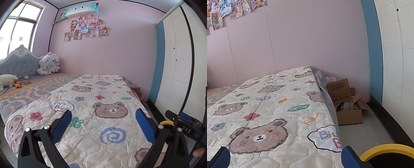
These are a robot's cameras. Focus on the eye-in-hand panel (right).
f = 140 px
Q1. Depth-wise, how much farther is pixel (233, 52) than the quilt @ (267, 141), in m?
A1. 1.306

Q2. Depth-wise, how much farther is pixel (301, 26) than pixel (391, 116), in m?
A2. 0.464

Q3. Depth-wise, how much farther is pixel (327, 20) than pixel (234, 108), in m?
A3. 0.829

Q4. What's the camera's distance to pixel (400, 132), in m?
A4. 0.946

